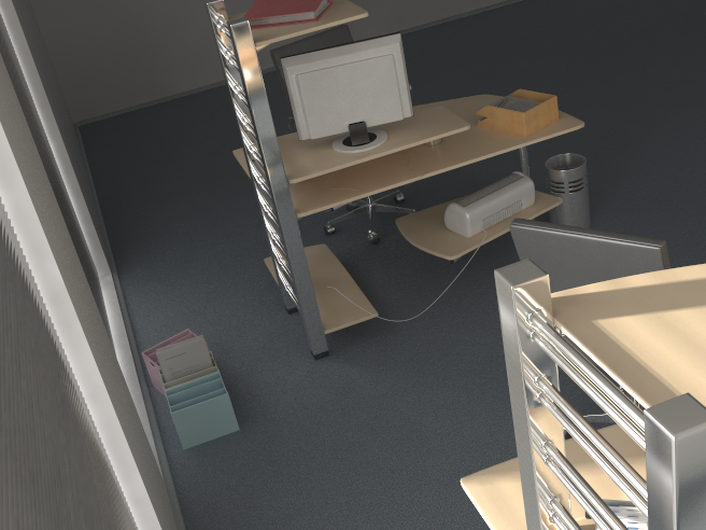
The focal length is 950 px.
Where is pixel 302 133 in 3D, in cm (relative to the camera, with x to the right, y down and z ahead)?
(-22, -57, 418)

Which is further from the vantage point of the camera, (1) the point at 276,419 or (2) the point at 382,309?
(2) the point at 382,309

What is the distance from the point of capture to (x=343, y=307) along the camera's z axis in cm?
448

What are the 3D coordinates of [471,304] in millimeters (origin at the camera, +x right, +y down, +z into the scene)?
(569, 188, 4555)

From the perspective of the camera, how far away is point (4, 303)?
1824mm

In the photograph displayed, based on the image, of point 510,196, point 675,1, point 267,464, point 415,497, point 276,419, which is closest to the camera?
point 415,497

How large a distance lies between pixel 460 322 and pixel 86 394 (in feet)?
7.27

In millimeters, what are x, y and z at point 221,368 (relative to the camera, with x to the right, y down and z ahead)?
(-618, 488, 4474)

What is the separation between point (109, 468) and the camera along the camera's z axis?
2600 mm

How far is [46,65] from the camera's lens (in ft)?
21.4

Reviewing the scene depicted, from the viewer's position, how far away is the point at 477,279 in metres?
4.74

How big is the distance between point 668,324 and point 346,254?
12.0ft

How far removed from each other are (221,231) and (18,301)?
380 centimetres

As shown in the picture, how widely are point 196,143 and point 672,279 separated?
19.1 ft

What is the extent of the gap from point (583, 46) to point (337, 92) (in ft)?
13.1

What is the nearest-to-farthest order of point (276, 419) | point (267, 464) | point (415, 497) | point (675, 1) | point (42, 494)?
point (42, 494), point (415, 497), point (267, 464), point (276, 419), point (675, 1)

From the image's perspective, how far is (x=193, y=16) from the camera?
8.09 m

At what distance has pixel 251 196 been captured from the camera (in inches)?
243

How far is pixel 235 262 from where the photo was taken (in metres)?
5.40

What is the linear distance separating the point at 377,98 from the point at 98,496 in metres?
2.41

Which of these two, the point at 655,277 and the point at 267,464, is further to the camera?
the point at 267,464

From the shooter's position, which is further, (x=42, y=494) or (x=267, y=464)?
(x=267, y=464)

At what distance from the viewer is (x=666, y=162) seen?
548cm
